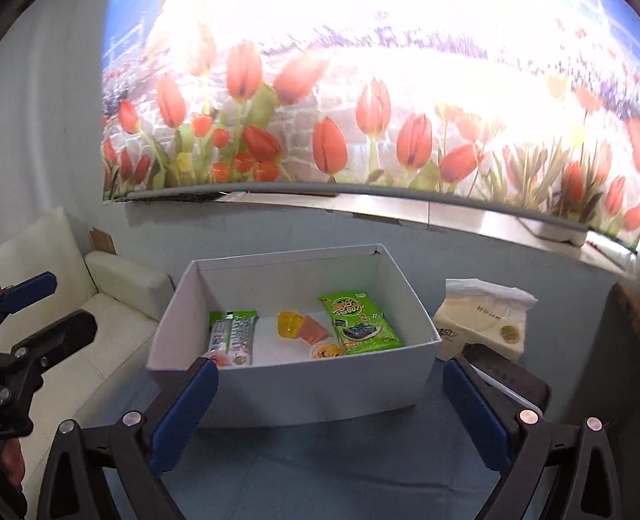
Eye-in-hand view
From where the picture was taken, the pink jelly cup seen at (x=315, y=332) is about 37 cm away.
From where the picture was taken, the white open box seen at (x=298, y=396) is about 24 cm away.
From where the picture was taken, the point at (x=196, y=353) is about 33 cm away.
From where the picture was taken, the tissue pack seen at (x=482, y=325) is about 30 cm away.
From where the picture was taken, the yellow jelly cup seen at (x=289, y=323) is about 39 cm away.
From where the picture was taken, the green-white wrapped bar seen at (x=234, y=336) is about 38 cm away.
Between the green seaweed pack seen at (x=359, y=323) and the white sofa seen at (x=94, y=303), the one that comes first in depth is the green seaweed pack.
distance from the pink jelly cup seen at (x=315, y=332) to the green-white wrapped bar seen at (x=234, y=336) is roughly 12 cm
